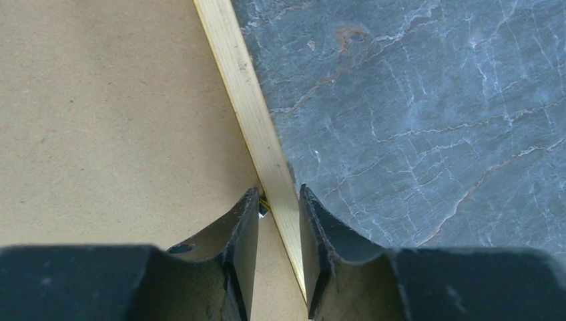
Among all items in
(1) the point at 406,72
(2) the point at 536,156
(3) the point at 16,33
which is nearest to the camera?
(3) the point at 16,33

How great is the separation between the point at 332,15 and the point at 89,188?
15.4 centimetres

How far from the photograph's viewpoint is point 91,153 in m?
0.141

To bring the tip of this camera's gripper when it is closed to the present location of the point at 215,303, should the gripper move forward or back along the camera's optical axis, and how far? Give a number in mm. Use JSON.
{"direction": "back", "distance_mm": 91}

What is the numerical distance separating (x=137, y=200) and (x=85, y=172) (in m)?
0.028

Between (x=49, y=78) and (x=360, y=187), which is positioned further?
(x=360, y=187)

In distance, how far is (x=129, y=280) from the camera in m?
0.032

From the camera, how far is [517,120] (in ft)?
0.617

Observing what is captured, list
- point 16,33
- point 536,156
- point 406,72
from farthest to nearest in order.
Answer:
1. point 536,156
2. point 406,72
3. point 16,33

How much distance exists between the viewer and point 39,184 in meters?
0.140

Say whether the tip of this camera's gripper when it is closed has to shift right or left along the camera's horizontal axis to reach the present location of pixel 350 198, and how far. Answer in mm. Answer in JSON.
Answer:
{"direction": "right", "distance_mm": 43}

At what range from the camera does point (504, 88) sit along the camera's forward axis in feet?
0.596

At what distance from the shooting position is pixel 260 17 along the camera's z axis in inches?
5.75

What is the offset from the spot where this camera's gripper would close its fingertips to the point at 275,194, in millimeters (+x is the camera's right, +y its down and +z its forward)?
(-2, 1, 7)

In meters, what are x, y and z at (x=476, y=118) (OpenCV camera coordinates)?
(0.124, -0.027, 0.182)

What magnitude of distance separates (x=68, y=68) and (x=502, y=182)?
0.265 m

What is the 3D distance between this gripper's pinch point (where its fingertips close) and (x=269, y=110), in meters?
0.045

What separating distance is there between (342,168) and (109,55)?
134mm

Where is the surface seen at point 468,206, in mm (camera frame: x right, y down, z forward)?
(127, 30, 195)

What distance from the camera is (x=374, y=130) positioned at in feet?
0.558

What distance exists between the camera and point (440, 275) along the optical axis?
0.105ft

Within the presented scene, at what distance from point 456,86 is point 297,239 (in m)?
0.133

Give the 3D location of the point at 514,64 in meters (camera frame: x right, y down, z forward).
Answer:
(0.147, -0.061, 0.180)

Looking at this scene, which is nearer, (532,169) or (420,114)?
(420,114)

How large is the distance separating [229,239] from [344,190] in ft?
0.352

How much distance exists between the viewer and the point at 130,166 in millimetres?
145

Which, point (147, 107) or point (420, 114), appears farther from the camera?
point (420, 114)
